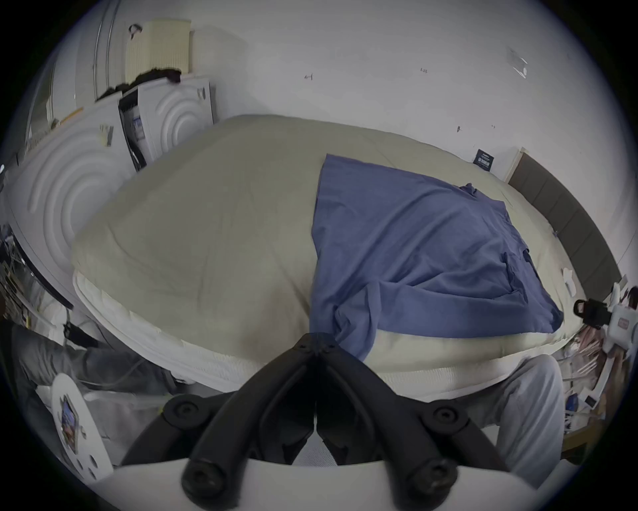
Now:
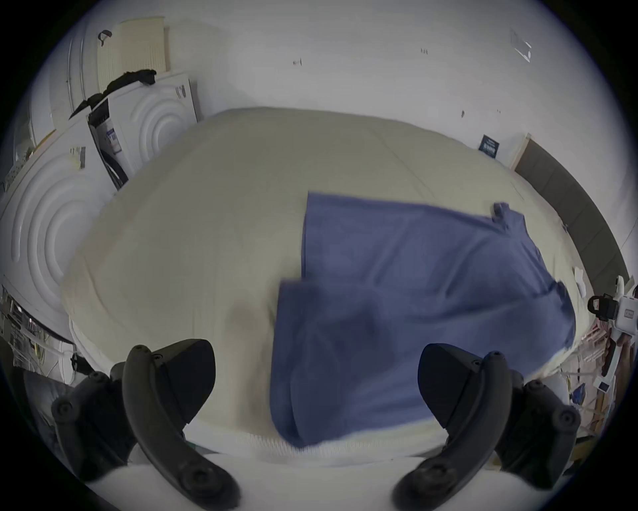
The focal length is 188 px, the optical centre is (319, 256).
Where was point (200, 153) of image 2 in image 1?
[220, 147]
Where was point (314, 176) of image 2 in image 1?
[316, 169]
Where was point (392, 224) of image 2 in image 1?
[377, 204]
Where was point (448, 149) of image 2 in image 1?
[439, 159]
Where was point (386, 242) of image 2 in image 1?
[370, 215]
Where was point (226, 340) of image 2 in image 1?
[236, 269]
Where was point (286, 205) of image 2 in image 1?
[293, 186]
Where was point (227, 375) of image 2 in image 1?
[232, 295]
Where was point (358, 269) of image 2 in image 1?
[347, 229]
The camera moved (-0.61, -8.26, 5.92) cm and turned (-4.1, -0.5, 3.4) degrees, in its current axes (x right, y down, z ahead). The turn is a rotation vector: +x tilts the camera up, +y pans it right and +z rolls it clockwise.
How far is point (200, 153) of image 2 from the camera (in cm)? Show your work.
Match in image 1: (220, 147)
Lens distortion: too large to triangulate
Depth by eye ≈ 41.8 cm
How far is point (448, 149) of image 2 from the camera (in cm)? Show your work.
Match in image 1: (439, 159)
Lens distortion: too large to triangulate
Depth by eye ≈ 59.1 cm
